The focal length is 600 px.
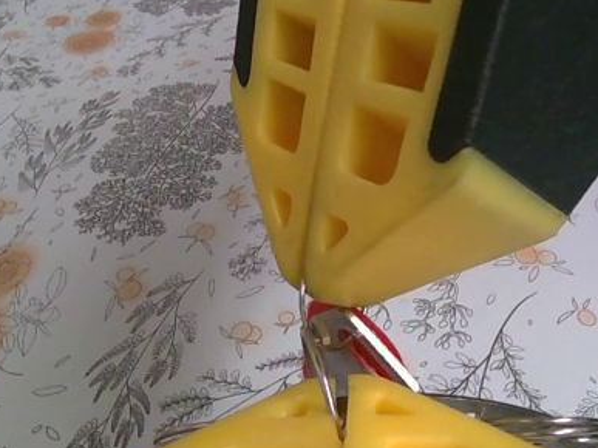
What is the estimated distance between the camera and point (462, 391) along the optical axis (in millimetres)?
241

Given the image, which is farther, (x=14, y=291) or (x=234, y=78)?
(x=14, y=291)

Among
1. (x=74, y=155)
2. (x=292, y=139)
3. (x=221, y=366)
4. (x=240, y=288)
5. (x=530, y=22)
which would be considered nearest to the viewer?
(x=530, y=22)

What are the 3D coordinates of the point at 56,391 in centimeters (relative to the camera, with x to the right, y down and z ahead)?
(-9.8, 6.8, 25.4)

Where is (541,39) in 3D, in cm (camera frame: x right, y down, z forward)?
(2.9, -2.2, 7.0)

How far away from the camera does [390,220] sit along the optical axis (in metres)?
0.08

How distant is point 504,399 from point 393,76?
19.1cm

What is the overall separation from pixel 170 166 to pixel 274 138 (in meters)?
0.27

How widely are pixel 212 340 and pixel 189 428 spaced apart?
4.1 cm

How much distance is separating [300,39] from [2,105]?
0.38 metres

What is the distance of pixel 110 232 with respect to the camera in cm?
32.0

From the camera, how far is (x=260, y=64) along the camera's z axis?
0.325ft

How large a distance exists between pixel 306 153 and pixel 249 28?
1.03 inches

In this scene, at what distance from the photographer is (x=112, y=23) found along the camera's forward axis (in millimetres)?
501

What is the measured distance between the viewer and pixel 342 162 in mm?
87

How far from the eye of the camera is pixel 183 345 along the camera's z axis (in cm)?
26.6

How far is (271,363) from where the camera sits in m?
0.26

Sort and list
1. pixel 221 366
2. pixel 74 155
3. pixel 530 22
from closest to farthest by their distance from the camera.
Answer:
pixel 530 22
pixel 221 366
pixel 74 155

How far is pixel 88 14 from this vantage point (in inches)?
20.31

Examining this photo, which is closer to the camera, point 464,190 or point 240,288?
point 464,190

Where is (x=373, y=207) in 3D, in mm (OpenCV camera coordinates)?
(10, -2, 83)

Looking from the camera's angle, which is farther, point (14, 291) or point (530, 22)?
point (14, 291)
